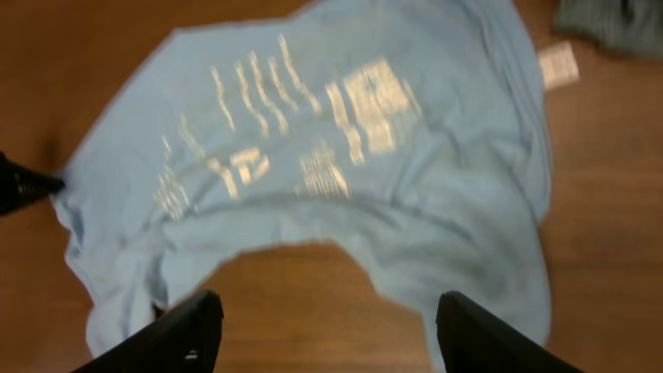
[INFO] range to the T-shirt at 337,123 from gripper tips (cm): 26
